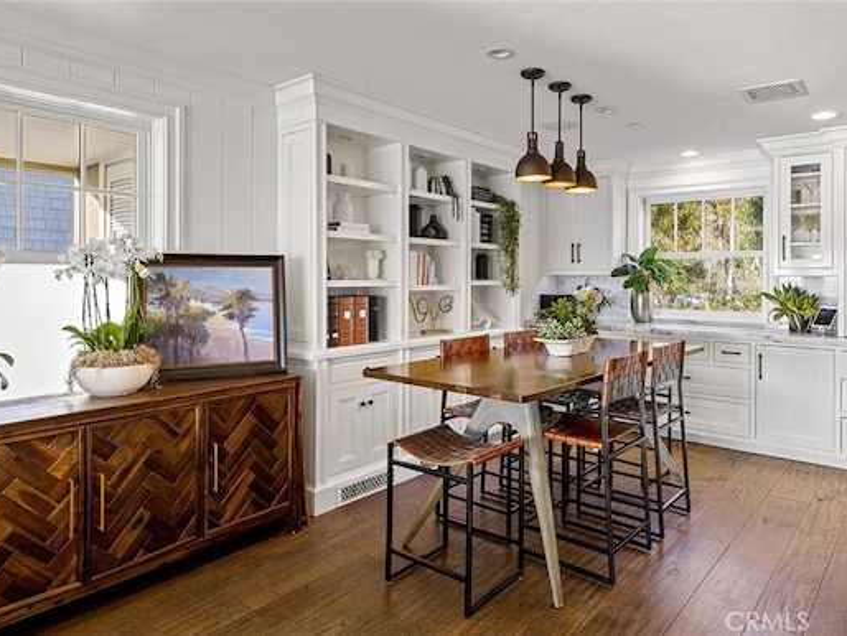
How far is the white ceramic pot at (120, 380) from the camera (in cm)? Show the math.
Edges: (73, 376), (155, 372)
True size ≈ 35.7 cm
Size in the image = √((155 - 73)² + (376 - 372)²) = 82 px
Focal length ≈ 630 px
Depth = focal length × true size / size in the image = 630 × 35.7 / 82 = 274.3 cm
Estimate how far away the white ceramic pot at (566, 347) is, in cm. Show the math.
Edges: (536, 341), (596, 338)
True size ≈ 33.5 cm
Size in the image = √((596 - 536)² + (341 - 338)²) = 60 px
Depth = focal length × true size / size in the image = 630 × 33.5 / 60 = 351.8 cm
